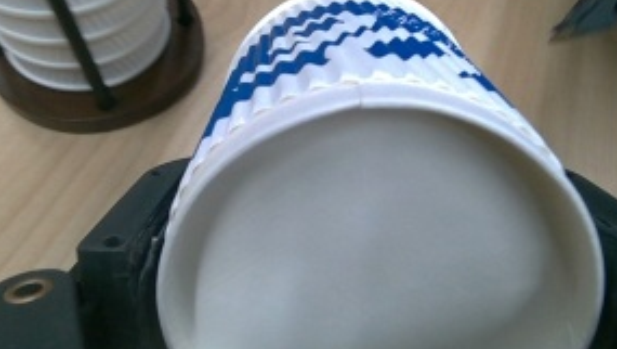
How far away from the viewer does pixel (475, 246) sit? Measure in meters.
0.070 meters

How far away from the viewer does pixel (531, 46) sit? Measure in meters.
0.280 meters

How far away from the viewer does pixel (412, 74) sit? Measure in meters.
0.063 meters

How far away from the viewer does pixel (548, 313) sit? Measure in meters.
0.073 meters

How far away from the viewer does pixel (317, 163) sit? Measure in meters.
0.065 meters

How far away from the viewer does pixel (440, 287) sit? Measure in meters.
0.072 meters

